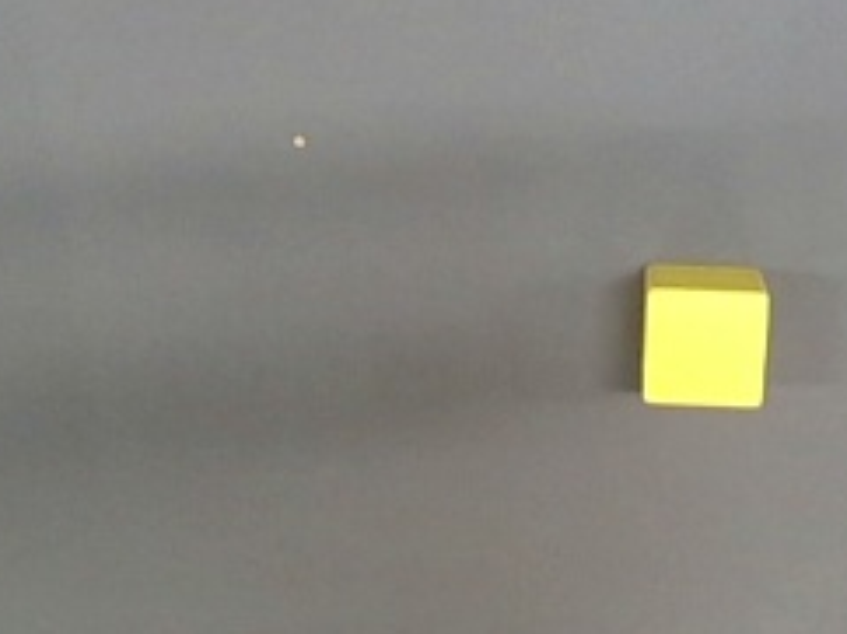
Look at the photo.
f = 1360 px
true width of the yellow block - 5cm
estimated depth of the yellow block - 54cm
